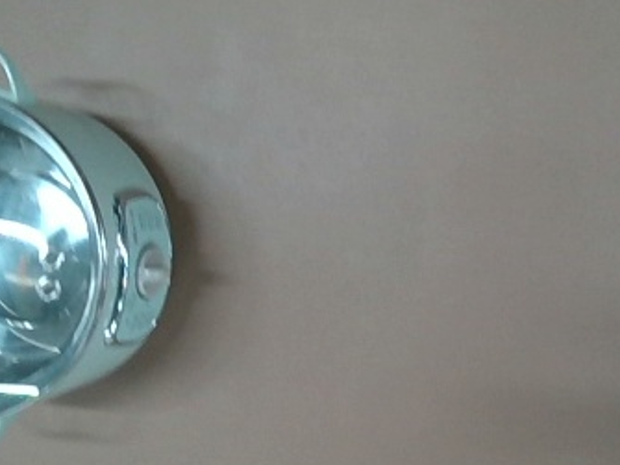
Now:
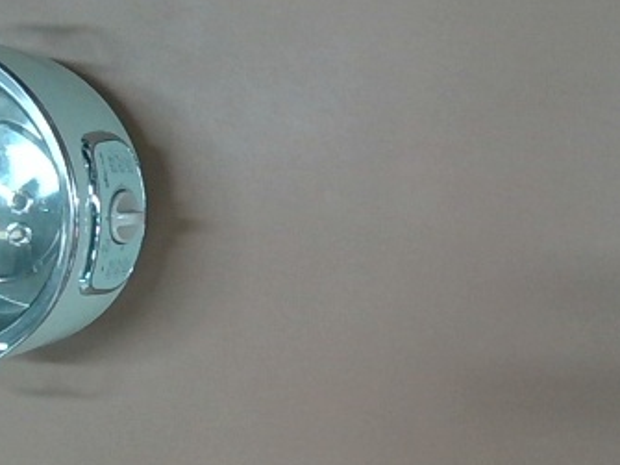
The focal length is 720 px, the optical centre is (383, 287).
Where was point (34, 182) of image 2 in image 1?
[64, 231]
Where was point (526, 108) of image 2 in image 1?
[549, 177]
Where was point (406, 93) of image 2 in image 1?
[431, 158]
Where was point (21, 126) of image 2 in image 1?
[55, 179]
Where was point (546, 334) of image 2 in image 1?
[562, 400]
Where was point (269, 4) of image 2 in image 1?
[300, 68]
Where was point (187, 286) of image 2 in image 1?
[208, 337]
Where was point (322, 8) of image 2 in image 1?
[352, 73]
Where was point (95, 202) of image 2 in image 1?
[123, 256]
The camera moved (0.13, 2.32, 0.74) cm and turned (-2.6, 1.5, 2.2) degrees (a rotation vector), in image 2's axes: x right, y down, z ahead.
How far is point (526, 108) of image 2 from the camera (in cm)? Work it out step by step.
Same point in image 1: (549, 177)
Lens distortion: small
With the camera's turn undone = (549, 177) rotated by (2.6, -1.5, -2.2) degrees = (526, 138)
Shift in y = 138 - 108 = 30 px
Pixels from centre = 138 - 287 = -149 px
Depth = (focal length * move down - pixels from centre * move ahead) / shift = (720 * 2.32 - (-149) * 0.74) / 30 = (1670.4 - (-110.26)) / 30 = 1780.66 / 30 = 59.4 cm
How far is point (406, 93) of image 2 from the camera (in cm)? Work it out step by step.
Same point in image 1: (431, 158)
Lens distortion: small
With the camera's turn undone = (431, 158) rotated by (2.6, -1.5, -2.2) degrees = (407, 123)
Shift in y = 123 - 93 = 30 px
Pixels from centre = 123 - 287 = -164 px
Depth = (focal length * move down - pixels from centre * move ahead) / shift = (720 * 2.32 - (-164) * 0.74) / 30 = (1670.4 - (-121.36)) / 30 = 1791.76 / 30 = 59.7 cm
